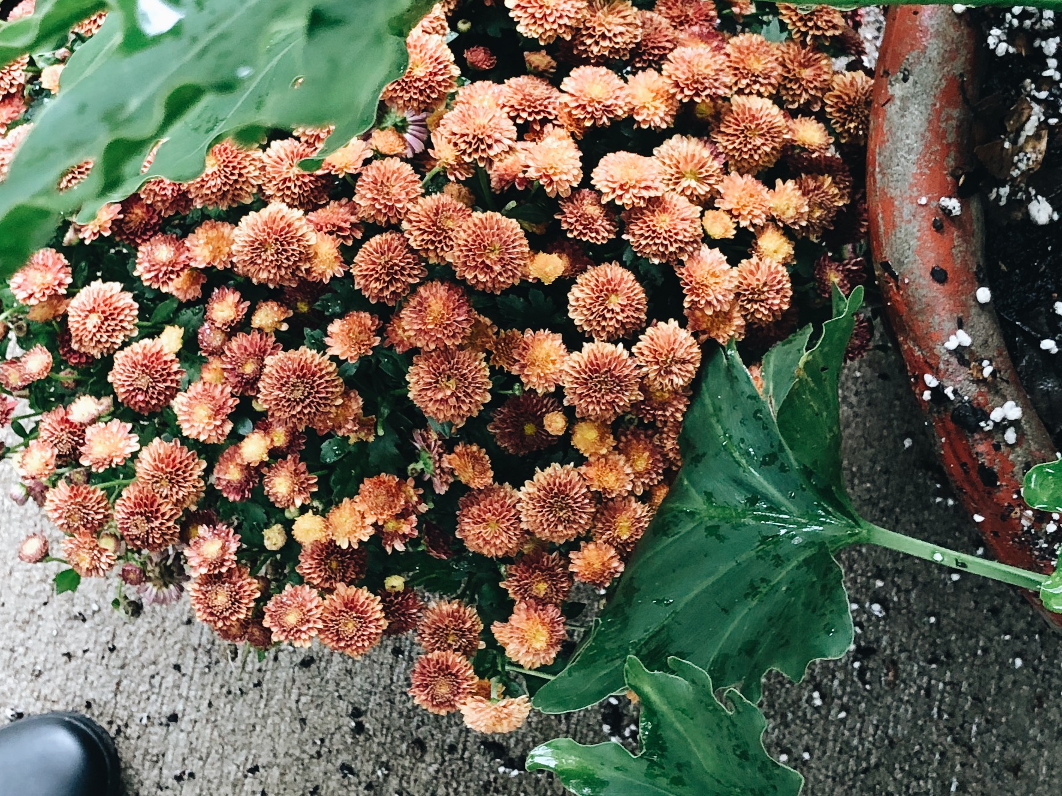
1. How long is the mum flower cluster at pixel (419, 324) at its longest point? No need to be exact.
34 cm.
2. Depth estimate for the mum flower cluster at pixel (419, 324), please. No need to be exact.
66 cm.
